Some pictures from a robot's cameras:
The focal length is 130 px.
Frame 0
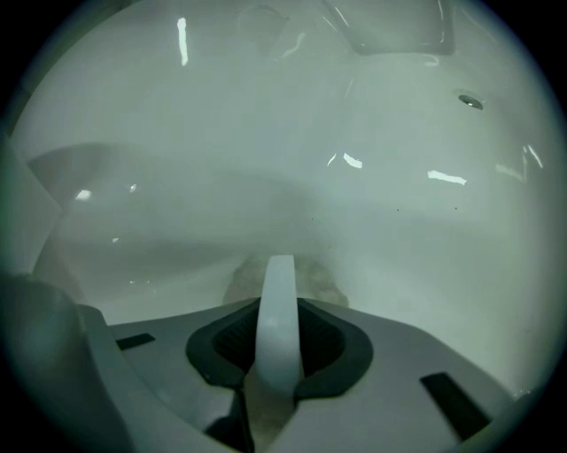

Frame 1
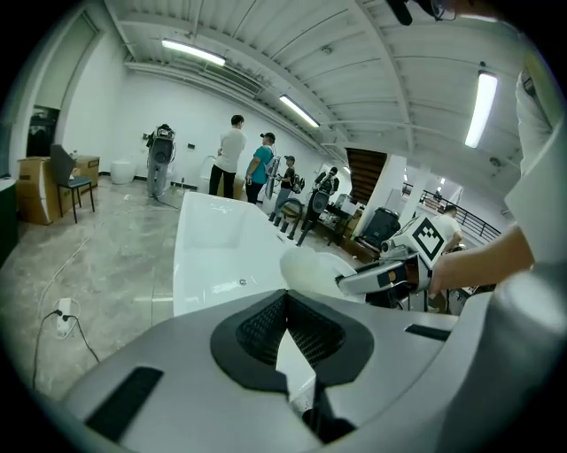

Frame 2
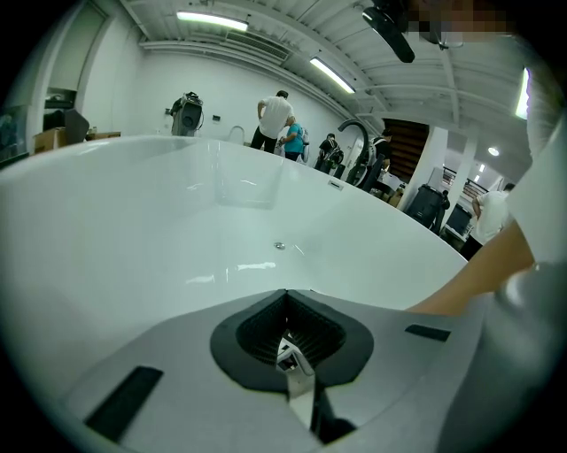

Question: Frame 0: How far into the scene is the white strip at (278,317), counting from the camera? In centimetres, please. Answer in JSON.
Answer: {"result_cm": 8.1}

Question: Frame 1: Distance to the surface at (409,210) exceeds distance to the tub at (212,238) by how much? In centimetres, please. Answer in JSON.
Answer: {"result_cm": 89.1}

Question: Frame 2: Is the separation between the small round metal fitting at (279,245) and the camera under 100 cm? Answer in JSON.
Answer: {"result": true}

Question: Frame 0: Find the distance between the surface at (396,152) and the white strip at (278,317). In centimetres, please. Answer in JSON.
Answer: {"result_cm": 26.8}

